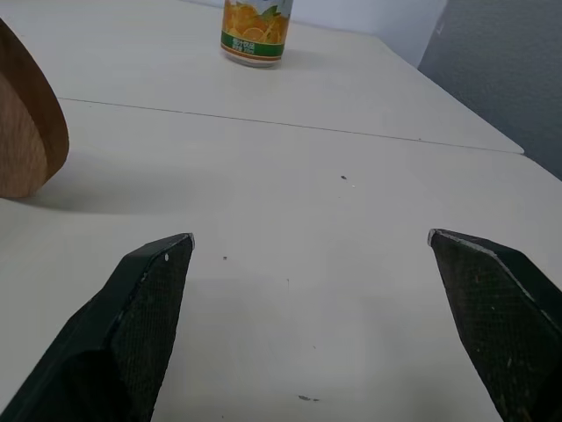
> What depth does the camera see the orange can seen at (x=255, y=32) at, in millimetres? Answer in a sentence.
The depth of the orange can seen at (x=255, y=32) is 337 mm.
> Does the spot at (x=160, y=269) appear closer to the camera than the spot at (x=437, y=258) in this picture?
yep
> Tell me how far into the scene the spot at (x=516, y=267) sits, measured from the camera. [millimetres] Answer in a sentence.
The distance between the lens and the spot at (x=516, y=267) is 70 mm.
> Depth estimate for the spot at (x=48, y=136), please. [millimetres] Answer in a sentence.
The spot at (x=48, y=136) has a depth from the camera of 131 mm.
> So how far away from us is the spot at (x=107, y=282) in this picture, in millimetres? Answer in a sentence.
Looking through the camera, the spot at (x=107, y=282) is about 70 mm away.
> What's the as-the-crow-flies distance from the orange can seen at (x=255, y=32) to the spot at (x=554, y=297), in millimetres? Answer in a sentence.
A string stretched from the orange can seen at (x=255, y=32) to the spot at (x=554, y=297) would measure 342 mm.
> depth of the spot at (x=554, y=297)
[millimetres] Answer in a sentence.
The estimated depth of the spot at (x=554, y=297) from the camera is 63 mm.
